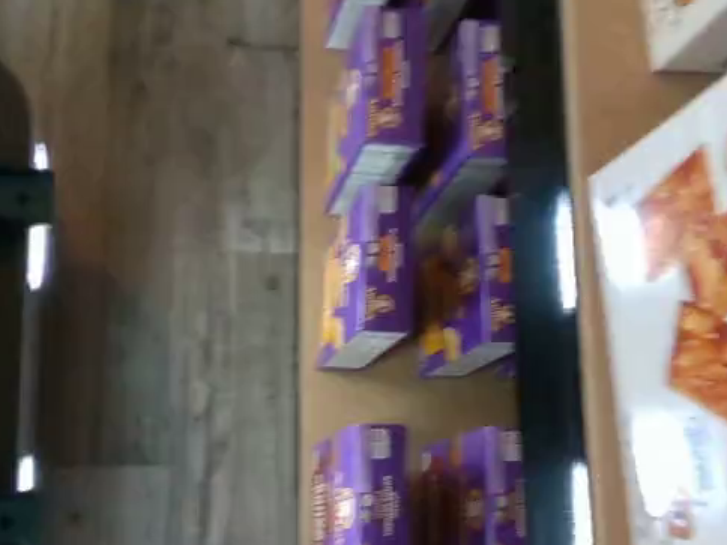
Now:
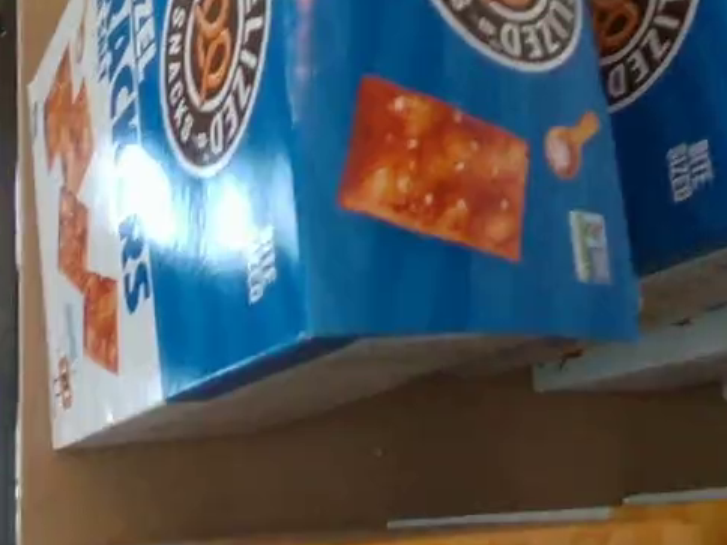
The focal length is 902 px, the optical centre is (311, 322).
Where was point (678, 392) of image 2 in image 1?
out of view
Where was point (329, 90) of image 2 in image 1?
out of view
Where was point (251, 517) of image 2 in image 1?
out of view
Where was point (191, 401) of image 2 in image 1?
out of view
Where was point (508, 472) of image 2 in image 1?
out of view
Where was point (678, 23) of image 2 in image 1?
out of view
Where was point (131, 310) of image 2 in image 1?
out of view
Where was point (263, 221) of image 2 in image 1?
out of view
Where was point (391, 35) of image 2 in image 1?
out of view
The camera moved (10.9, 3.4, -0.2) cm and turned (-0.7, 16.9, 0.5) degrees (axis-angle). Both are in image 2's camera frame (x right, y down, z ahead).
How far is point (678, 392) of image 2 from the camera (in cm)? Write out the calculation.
Match in image 1: out of view, so can't triangulate
Depth ≈ 45.7 cm
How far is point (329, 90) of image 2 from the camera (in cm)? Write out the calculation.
Match in image 1: out of view, so can't triangulate
Depth ≈ 15.2 cm
